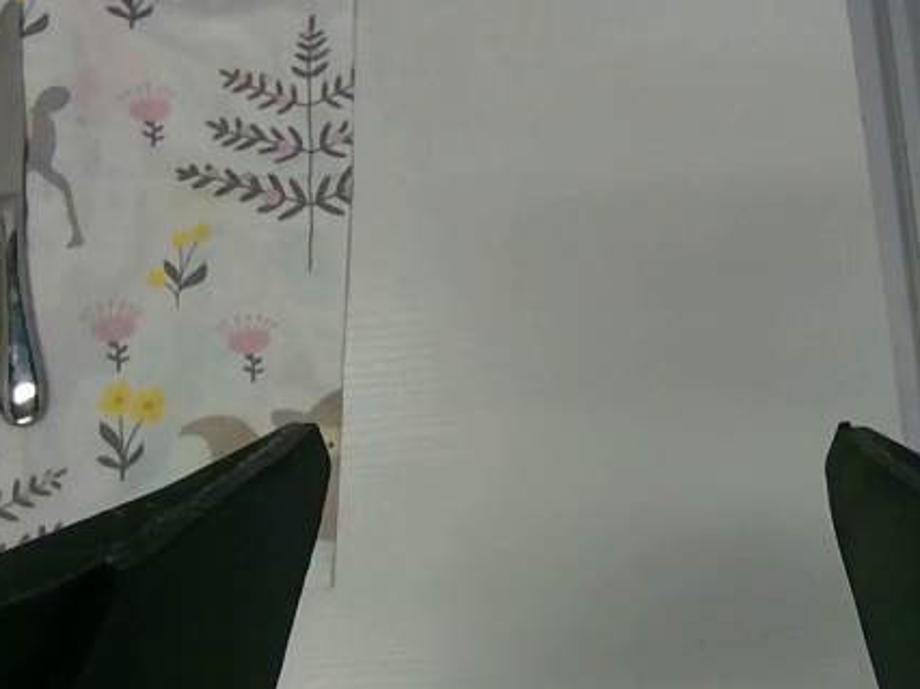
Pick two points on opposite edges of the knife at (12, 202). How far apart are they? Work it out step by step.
Real span ≈ 18.5 cm
Endpoints: (3, 8), (24, 426)
Span in the image = √((24 − 3)² + (426 − 8)²) = 419 px
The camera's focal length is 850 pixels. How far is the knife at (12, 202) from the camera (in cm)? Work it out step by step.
Depth = focal length × real span / span in the image = 850 × 18.5 / 419 = 37.5 cm
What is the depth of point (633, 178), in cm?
38.9
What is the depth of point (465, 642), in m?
0.35
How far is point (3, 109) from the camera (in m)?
0.36
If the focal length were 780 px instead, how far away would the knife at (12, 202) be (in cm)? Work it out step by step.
Depth = focal length × real span / span in the image = 780 × 18.5 / 419 = 34.4 cm
